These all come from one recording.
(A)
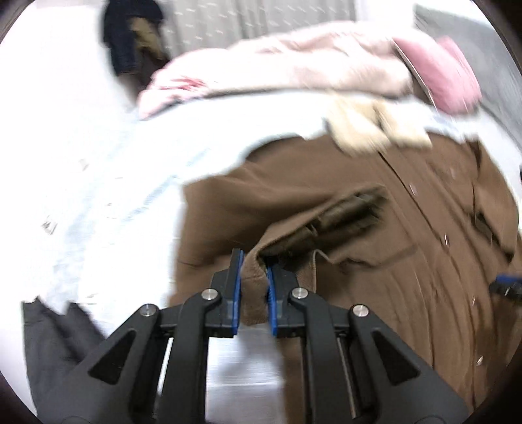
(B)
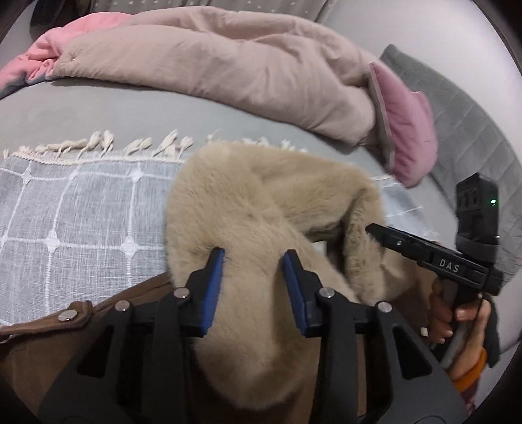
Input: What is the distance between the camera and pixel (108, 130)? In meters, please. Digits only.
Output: 0.177
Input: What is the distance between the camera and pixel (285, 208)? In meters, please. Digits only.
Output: 0.150
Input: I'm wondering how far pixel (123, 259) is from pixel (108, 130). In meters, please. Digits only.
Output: 0.163
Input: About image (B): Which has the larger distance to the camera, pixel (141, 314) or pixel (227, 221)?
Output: pixel (227, 221)
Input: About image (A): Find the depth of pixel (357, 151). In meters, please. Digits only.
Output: 0.303
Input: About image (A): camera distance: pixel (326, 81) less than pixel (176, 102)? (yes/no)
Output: Yes
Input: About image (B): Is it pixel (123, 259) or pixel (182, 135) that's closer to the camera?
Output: pixel (123, 259)
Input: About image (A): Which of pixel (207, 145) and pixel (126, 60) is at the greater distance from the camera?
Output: pixel (126, 60)
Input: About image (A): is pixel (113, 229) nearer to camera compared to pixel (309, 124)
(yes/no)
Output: Yes
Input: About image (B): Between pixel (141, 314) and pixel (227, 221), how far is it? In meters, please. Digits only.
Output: 0.072
